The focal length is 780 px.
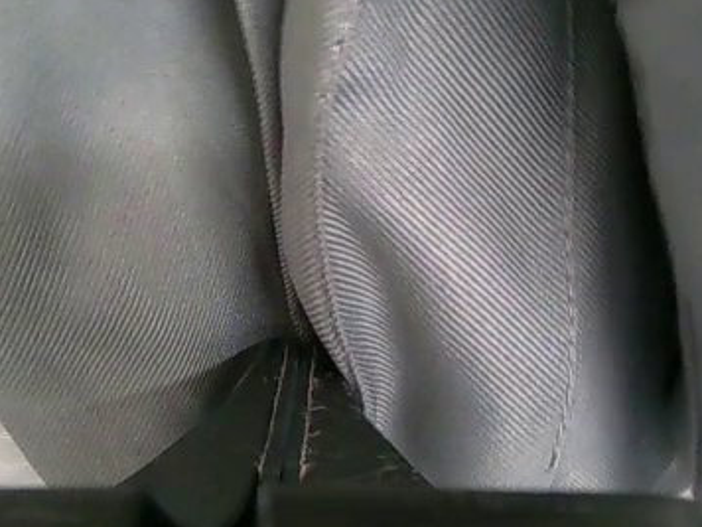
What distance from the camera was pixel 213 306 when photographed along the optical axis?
137mm

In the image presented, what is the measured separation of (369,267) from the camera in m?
0.126

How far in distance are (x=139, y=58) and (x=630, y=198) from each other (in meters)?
0.085

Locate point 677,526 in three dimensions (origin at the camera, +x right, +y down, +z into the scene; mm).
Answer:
(14, 12, 34)

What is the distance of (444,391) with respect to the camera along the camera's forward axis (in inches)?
5.26

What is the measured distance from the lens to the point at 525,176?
0.409ft

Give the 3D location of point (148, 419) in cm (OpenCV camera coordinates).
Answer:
(-3.7, 2.8, 13.9)

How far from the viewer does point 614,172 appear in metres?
0.130

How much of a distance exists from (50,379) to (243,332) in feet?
0.113

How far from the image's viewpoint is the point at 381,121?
4.64 inches

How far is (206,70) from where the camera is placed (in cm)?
12.9

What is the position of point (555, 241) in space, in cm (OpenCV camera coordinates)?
(3.4, -0.4, 12.9)

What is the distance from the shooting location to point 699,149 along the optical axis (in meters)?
0.108

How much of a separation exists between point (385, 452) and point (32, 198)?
0.071m

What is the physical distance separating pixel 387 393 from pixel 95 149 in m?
0.065

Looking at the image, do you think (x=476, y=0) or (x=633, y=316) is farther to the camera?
(x=633, y=316)

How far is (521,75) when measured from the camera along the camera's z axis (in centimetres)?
12.0

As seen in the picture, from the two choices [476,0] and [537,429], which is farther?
[537,429]

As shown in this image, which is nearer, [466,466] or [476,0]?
[476,0]

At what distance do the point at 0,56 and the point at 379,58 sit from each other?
0.057 meters

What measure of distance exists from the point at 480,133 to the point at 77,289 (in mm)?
70
